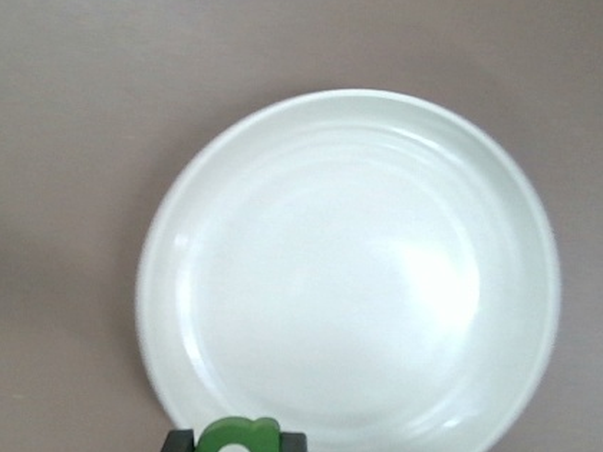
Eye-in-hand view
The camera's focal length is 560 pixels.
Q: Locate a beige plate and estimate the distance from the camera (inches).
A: (388, 279), 11.1 inches
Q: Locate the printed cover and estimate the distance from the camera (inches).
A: Can't see any printed cover.
